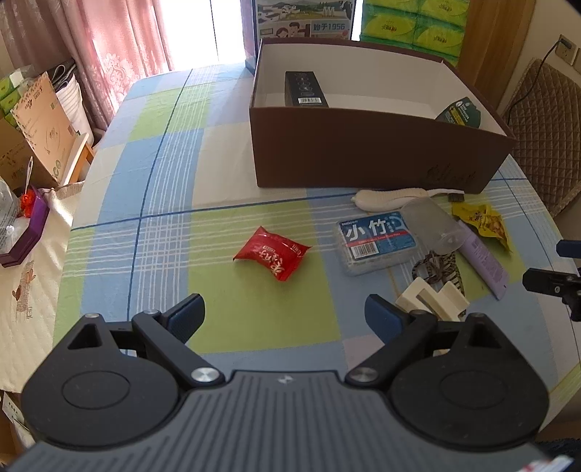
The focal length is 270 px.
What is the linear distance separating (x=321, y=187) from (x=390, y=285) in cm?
14.9

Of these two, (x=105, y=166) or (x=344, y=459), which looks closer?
(x=344, y=459)

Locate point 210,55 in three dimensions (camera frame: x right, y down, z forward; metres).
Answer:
(-0.425, -0.995, 1.255)

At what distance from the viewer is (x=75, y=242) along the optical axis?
11.62 inches

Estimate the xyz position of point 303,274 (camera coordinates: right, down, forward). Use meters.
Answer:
(0.018, 0.044, 0.280)

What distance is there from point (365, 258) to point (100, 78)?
1.600 metres

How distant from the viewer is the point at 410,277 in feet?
0.904

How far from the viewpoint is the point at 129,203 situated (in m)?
0.330

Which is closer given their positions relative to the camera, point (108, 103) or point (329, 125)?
point (329, 125)

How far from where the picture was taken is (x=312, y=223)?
1.035ft

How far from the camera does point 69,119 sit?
92.0cm

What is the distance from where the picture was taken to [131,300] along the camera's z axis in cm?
25.9

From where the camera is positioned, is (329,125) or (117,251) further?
(117,251)

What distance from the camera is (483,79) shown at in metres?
0.649

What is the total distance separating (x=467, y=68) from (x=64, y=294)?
1.134 metres

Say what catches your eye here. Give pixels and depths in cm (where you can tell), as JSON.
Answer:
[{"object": "dark green packet", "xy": [459, 113], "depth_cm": 32.7}, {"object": "black carton", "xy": [303, 89], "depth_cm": 33.0}, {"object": "quilted brown chair", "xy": [545, 120]}, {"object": "red snack packet", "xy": [271, 252], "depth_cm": 26.2}, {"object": "desk", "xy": [163, 174], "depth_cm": 35.7}]

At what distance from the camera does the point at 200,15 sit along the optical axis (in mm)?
1030

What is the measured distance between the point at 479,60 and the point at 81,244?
113.2 cm
